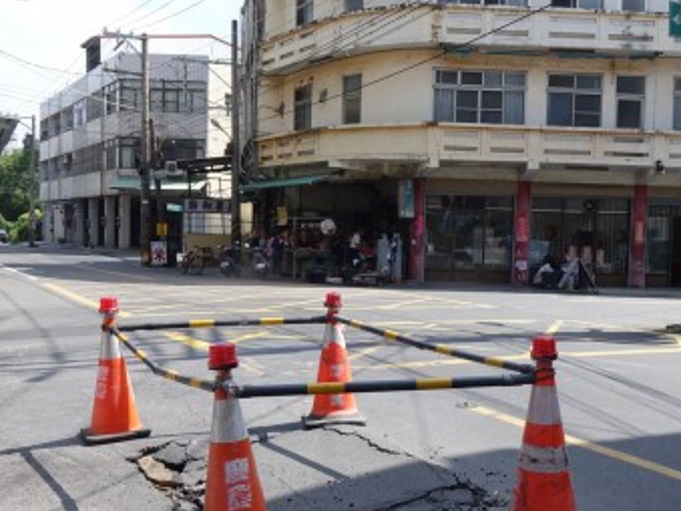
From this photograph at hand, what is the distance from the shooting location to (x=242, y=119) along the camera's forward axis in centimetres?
4058

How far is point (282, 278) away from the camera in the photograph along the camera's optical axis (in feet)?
97.2

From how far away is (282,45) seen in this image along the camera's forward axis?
104 ft

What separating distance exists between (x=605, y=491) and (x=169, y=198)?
4611 centimetres

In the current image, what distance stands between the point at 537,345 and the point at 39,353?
8518 mm

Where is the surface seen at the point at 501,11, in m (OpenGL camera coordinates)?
(4.84, 7.35, -26.41)

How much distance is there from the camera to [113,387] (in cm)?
667

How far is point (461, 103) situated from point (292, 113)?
7.48m

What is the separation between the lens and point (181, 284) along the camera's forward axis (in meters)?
25.3

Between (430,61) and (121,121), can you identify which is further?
(121,121)

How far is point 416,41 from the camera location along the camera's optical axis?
26682mm

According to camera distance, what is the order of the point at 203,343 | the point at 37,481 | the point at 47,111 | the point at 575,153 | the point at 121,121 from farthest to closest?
the point at 47,111 > the point at 121,121 > the point at 575,153 > the point at 203,343 > the point at 37,481

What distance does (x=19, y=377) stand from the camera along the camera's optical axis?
31.6 feet

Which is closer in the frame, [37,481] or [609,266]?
[37,481]

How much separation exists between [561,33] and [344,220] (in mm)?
9780

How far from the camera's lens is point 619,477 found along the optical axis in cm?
547

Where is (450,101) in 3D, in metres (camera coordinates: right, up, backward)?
(3.45, 4.78, -27.38)

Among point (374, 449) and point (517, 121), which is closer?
point (374, 449)

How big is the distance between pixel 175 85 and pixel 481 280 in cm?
3011

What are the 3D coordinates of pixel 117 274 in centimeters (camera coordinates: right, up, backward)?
(-725, -64, -2992)

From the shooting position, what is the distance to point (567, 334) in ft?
43.4

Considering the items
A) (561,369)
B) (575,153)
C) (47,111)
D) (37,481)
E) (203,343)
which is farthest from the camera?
(47,111)

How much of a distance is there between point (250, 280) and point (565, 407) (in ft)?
69.3
